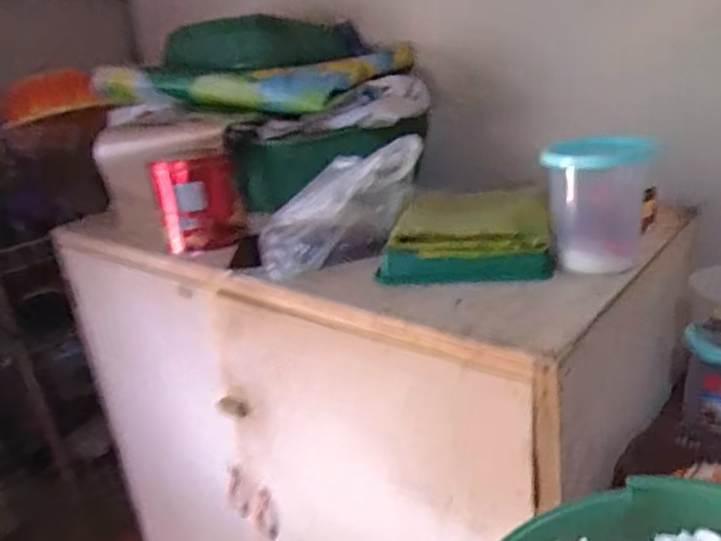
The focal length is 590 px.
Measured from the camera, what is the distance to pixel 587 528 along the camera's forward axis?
0.434 m

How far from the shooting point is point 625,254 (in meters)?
0.762

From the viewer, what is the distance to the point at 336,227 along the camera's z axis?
34.67 inches

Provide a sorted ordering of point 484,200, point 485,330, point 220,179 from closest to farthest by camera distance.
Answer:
point 485,330 < point 484,200 < point 220,179

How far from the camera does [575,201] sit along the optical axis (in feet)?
2.454

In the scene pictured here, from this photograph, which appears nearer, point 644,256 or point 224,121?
point 644,256

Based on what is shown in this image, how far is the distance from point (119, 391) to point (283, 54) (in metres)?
0.981

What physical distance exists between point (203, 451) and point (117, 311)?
488 millimetres

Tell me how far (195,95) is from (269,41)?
281 millimetres

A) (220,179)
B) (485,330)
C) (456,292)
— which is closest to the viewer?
(485,330)

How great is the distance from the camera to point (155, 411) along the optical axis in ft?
5.443

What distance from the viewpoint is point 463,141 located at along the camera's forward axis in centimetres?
141.5

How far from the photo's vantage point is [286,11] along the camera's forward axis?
1.446 meters

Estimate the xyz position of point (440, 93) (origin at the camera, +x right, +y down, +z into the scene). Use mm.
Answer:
(193, -424, 1415)

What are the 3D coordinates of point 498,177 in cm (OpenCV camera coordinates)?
(31.9, -21.4, 135.6)

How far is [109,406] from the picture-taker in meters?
1.600

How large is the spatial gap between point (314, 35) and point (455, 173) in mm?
468

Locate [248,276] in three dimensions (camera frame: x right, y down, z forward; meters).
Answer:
(-0.169, 0.009, 0.905)

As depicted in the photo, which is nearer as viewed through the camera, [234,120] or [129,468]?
[234,120]

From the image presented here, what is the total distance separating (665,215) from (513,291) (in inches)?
13.35

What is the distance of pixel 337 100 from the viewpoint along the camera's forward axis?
112.7cm

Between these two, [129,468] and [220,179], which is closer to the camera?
[220,179]

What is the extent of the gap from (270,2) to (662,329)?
1.143 metres
